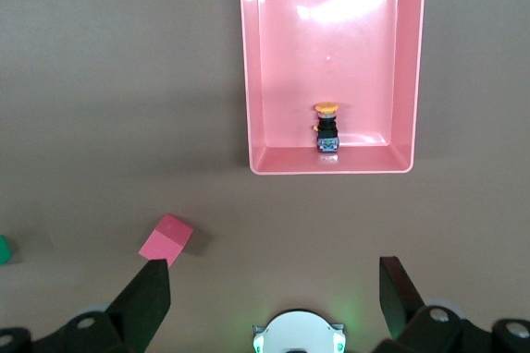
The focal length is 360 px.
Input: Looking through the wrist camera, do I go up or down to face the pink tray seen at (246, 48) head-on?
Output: Camera frame says up.
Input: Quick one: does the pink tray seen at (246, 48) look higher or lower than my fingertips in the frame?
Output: The pink tray seen at (246, 48) is higher in the frame.
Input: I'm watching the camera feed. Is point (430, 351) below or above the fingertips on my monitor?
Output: In the photo, point (430, 351) is below the fingertips.
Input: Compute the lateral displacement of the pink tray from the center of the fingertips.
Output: Estimate: 5.5 cm to the left.
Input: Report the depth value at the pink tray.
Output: It's 47.8 cm away.
